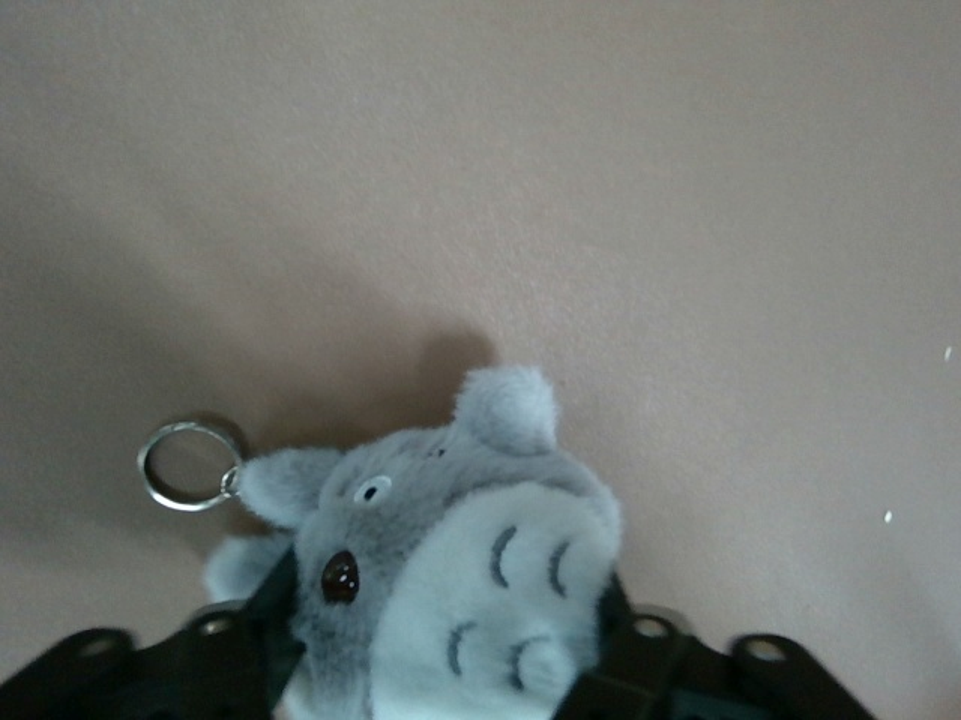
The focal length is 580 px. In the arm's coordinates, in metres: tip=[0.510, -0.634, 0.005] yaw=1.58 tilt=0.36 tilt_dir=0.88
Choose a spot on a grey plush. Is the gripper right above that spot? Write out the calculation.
Grey plush: at (452, 576)
Going straight down, the gripper lands at: (444, 574)
Offset right in the image ≈ -0.007 m
Offset up in the image ≈ 0.035 m
Image right, in the arm's axes = (cos(yaw), sin(yaw)) = (cos(1.58), sin(1.58)) = (-0.009, 1.000)
Image up, in the arm's axes = (-sin(yaw), cos(yaw)) = (-1.000, -0.009)
Move = offset right × image right + offset up × image up = -0.007 × (-0.009, 1.000) + 0.035 × (-1.000, -0.009) = (-0.035, -0.007) m
New position = tip + move = (0.510, -0.634) + (-0.035, -0.007) = (0.475, -0.641) m
Length of the move = √((-0.035)² + (-0.007)²) = 0.036 m
Lined up (within 0.02 m)? 0.036 ≥ 0.02, so no
